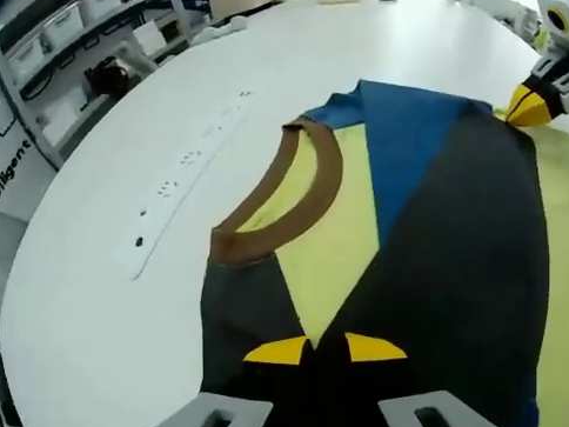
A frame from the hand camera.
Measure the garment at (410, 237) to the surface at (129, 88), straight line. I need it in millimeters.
About 1923 mm, straight-line.
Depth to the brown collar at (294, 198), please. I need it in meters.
It's roughly 0.178 m from the lens.
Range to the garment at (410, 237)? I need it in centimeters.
Looks like 13.5 cm.
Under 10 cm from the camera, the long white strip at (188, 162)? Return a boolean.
false
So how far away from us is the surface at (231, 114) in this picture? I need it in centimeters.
28.6 cm, roughly.
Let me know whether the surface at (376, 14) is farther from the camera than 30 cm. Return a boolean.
true
